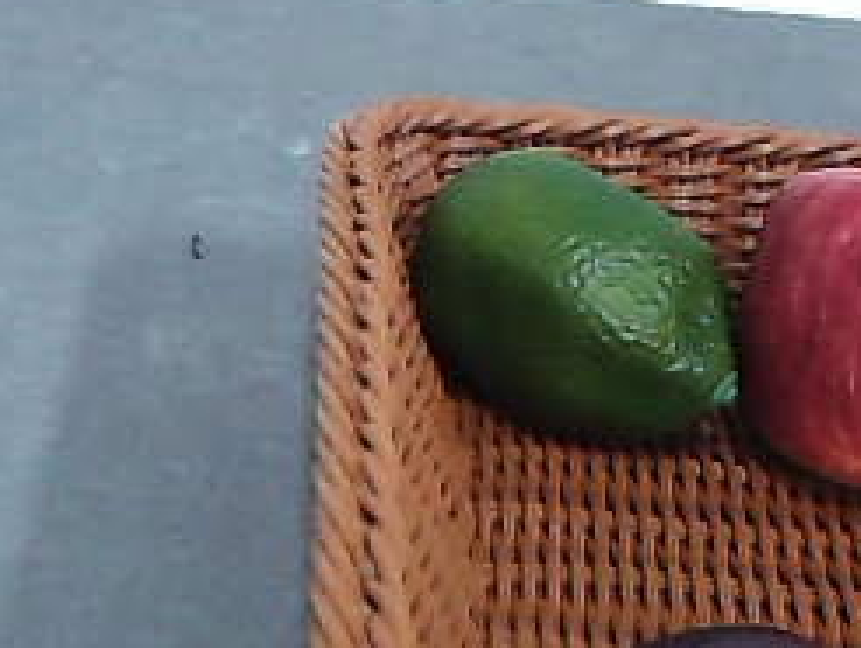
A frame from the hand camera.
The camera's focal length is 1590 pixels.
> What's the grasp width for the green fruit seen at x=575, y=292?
80 mm.
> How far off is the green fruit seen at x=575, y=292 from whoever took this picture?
348 mm.
